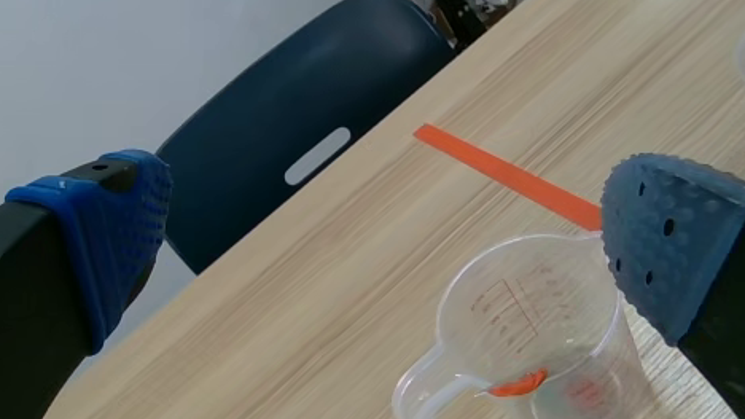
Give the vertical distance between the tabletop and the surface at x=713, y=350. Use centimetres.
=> It's 23.8 cm up.
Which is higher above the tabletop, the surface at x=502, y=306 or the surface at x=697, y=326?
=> The surface at x=697, y=326 is higher.
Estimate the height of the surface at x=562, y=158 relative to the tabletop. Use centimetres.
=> Its height is 0.0 cm.
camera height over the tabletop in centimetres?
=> It's 33.2 cm up.
